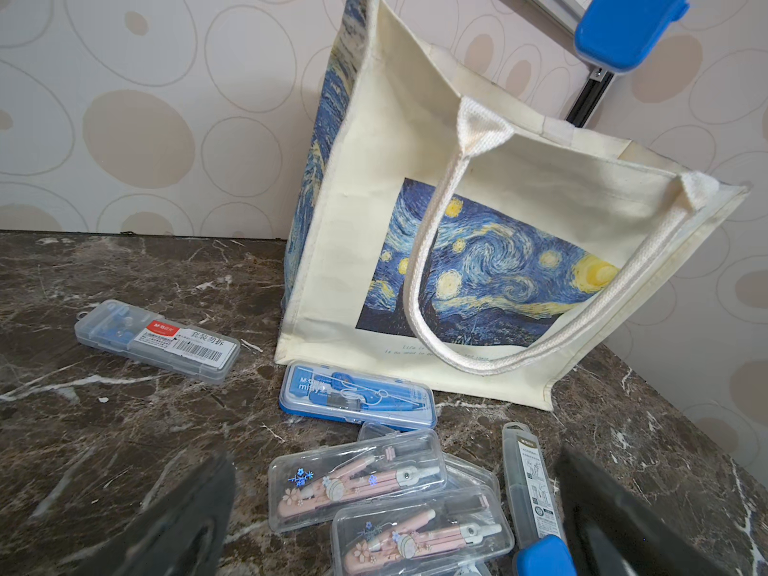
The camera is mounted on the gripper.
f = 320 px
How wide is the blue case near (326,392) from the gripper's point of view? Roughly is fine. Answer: 5 centimetres
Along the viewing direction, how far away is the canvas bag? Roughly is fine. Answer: 28 centimetres
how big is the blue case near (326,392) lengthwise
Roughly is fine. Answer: 16 centimetres
